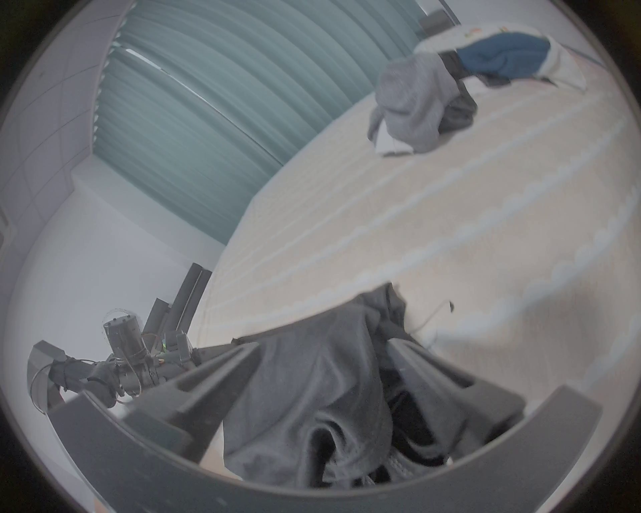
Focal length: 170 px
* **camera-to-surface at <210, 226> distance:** 2118 mm
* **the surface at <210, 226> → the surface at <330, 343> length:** 2533 mm
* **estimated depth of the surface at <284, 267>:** 336 mm
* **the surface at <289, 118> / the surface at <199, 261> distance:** 2065 mm
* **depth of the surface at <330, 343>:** 150 mm
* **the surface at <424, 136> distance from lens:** 188 mm
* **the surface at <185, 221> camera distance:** 2035 mm
